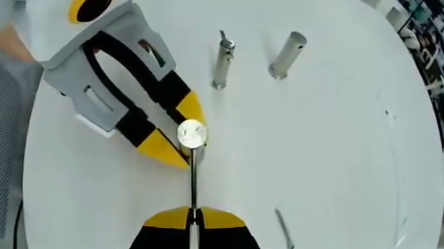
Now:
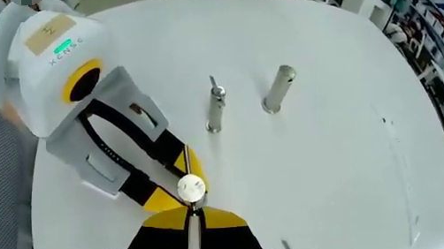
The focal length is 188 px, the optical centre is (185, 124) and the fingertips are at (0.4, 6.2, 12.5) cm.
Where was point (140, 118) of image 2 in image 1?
[147, 56]
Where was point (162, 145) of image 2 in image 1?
[166, 86]
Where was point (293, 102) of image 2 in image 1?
[300, 72]
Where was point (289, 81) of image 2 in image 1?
[299, 48]
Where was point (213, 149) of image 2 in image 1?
[216, 103]
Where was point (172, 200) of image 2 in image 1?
[169, 147]
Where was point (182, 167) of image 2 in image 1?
[184, 111]
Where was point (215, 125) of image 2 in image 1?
[220, 81]
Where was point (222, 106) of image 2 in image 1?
[230, 59]
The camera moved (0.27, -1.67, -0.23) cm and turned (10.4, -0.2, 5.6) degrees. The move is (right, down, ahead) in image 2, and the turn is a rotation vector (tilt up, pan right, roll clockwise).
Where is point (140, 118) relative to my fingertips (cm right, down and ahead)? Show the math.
In image 1: (147, 56)
Lens distortion: too large to triangulate
Estimated depth ≈ 14.1 cm
Right of the camera = (x - centre x) × depth / focal length = (140 - 185) × 14.1 / 188 = -3.4 cm
Down from the camera = (y - centre y) × depth / focal length = (118 - 124) × 14.1 / 188 = -0.4 cm
From the fingertips = (right, down, depth) - fingertips = (-3.4, -0.4, 14.1) - (0.4, 6.2, 12.5) = (-3.8, -6.6, 1.6) cm
Would closing now pinch that exact spot? no
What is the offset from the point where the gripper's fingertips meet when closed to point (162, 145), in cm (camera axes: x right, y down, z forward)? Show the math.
In image 1: (166, 86)
Lens distortion: small
With the camera's turn undone = (166, 86) rotated by (-10.4, 0.2, -5.6) degrees = (165, 123)
Disparity in y = 123 - 145 = -22 px
Pixels from centre = 123 - 124 = -1 px
Depth = (focal length × move down - pixels from centre × move ahead) / disparity = (188 × (-1.67) - (-1) × (-0.23)) / (-22) = (-313.96 - 0.23) / (-22) = -314.19 / (-22) = 14.3 cm
Right of the camera = (x - centre x) × depth / focal length = (162 - 185) × 14.3 / 188 = -1.7 cm
Down from the camera = (y - centre y) × depth / focal length = (145 - 124) × 14.3 / 188 = 1.6 cm
From the fingertips = (right, down, depth) - fingertips = (-1.7, 1.6, 14.3) - (0.4, 6.2, 12.5) = (-2.1, -4.6, 1.8) cm
Would closing now pinch that exact spot? no
